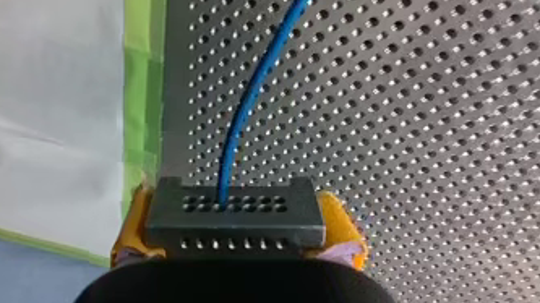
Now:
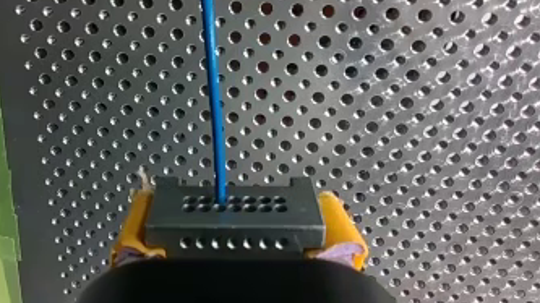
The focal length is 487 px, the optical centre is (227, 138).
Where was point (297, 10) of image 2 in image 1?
[432, 5]
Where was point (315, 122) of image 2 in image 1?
[427, 96]
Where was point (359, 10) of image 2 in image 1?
[488, 11]
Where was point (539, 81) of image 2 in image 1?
out of view
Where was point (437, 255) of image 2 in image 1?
[507, 211]
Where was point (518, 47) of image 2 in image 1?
out of view
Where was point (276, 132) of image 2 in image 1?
[391, 100]
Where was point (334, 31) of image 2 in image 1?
[462, 27]
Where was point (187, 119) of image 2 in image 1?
[316, 82]
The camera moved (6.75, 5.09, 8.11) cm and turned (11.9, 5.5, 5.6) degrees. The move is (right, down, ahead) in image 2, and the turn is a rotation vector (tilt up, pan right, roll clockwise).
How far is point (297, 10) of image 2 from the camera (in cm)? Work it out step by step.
Match in image 1: (432, 5)
Lens distortion: small
Corrected for the turn = (432, 5) rotated by (-11.9, -5.5, -5.6) degrees = (365, 96)
Shift in y = 96 − 10 = 86 px
Pixels from centre = 96 − 138 = -42 px
Depth = (focal length × move down − pixels from centre × move ahead) ÷ shift = (487 × 5.09 − (-42) × 8.11) ÷ 86 = (2478.83 − (-340.62)) ÷ 86 = 2819.45 ÷ 86 = 32.8 cm
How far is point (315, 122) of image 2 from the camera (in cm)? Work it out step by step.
Match in image 1: (427, 96)
Lens distortion: small
Corrected for the turn = (427, 96) rotated by (-11.9, -5.5, -5.6) degrees = (374, 181)
Shift in x = 374 − 315 = 59 px
Pixels from centre = 374 − 227 = 147 px
Depth = (focal length × move right − pixels from centre × move ahead) ÷ shift = (487 × 6.75 − 147 × 8.11) ÷ 59 = (3287.25 − 1192.17) ÷ 59 = 2095.08 ÷ 59 = 35.5 cm
